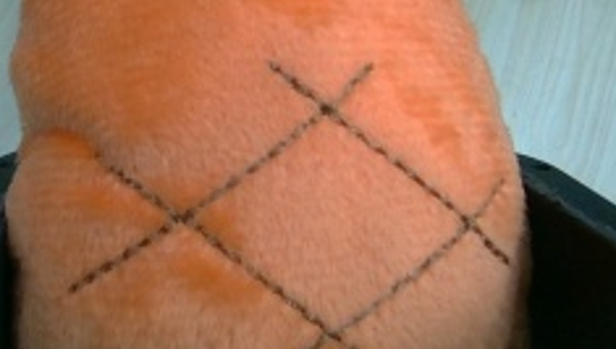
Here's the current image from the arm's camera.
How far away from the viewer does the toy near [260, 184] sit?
6.1 cm
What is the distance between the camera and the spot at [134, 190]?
6.0 cm
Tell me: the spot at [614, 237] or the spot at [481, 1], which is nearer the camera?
The spot at [614, 237]
